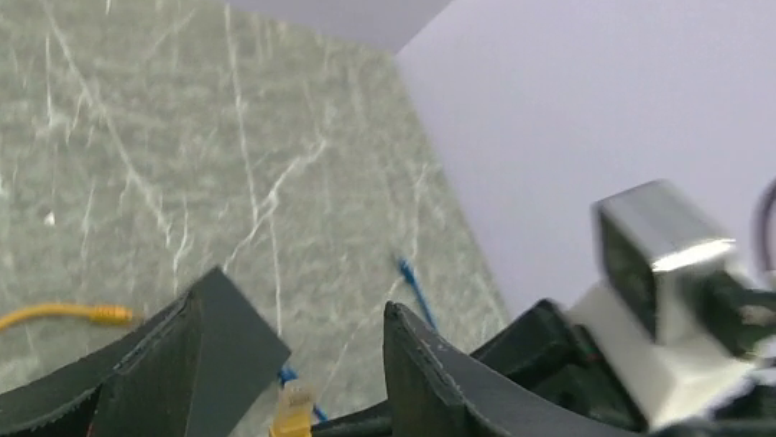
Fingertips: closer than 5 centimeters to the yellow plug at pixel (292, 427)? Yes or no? no
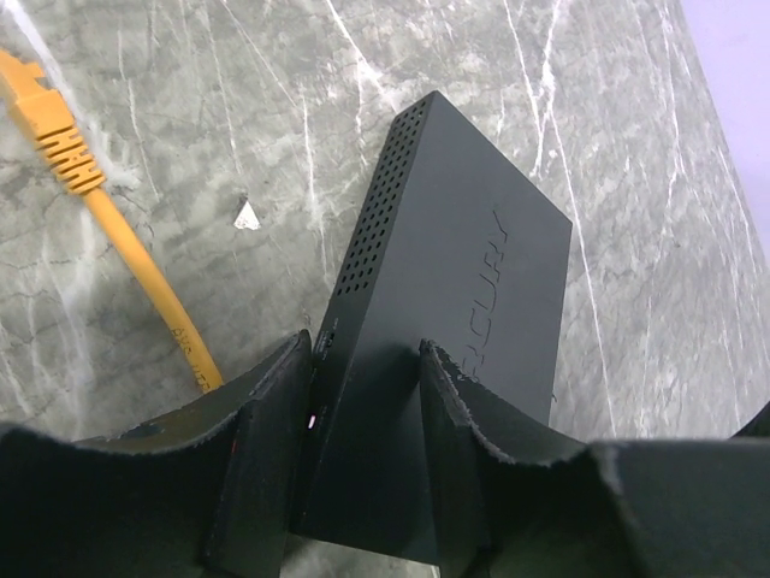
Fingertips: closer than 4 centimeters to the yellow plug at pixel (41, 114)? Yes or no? no
